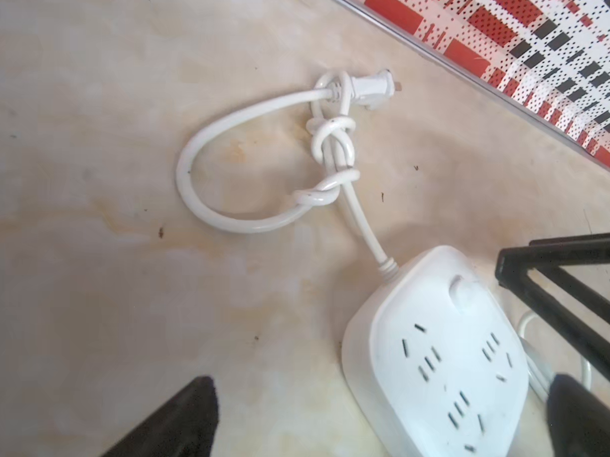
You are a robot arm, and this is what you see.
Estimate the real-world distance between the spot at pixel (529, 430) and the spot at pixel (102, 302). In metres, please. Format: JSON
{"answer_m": 0.252}
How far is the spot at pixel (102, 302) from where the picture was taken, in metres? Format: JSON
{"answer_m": 0.149}
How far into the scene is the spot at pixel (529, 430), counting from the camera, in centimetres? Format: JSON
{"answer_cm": 20.8}
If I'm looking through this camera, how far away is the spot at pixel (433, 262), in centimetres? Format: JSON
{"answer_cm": 18.2}
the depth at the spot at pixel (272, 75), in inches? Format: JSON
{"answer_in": 8.6}
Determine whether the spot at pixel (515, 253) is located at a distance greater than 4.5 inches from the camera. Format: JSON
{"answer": true}
